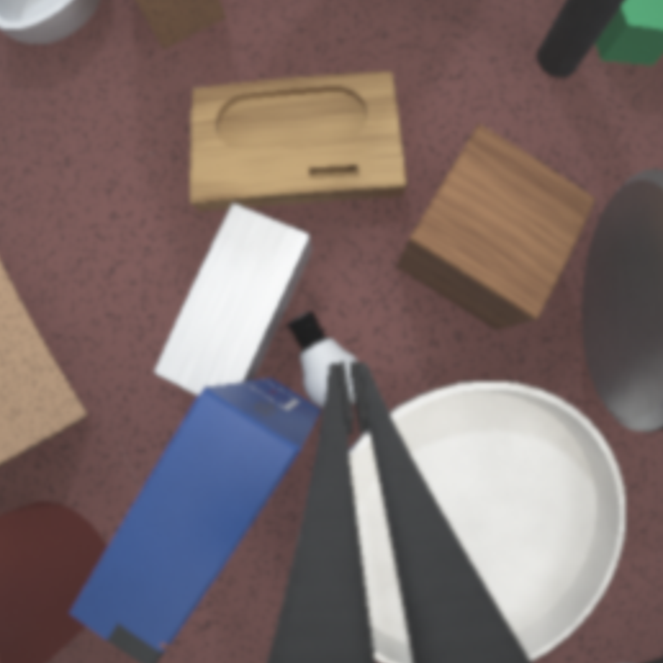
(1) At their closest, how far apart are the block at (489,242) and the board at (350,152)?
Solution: Approx. 1.2 cm
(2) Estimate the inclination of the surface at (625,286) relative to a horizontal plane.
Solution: Approx. 90 degrees
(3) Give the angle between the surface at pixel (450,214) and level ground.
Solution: Approx. 0 degrees
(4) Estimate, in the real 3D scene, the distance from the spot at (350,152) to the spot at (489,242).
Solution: Approx. 6.8 cm
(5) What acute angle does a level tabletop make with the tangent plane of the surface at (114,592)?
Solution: Approx. 0 degrees
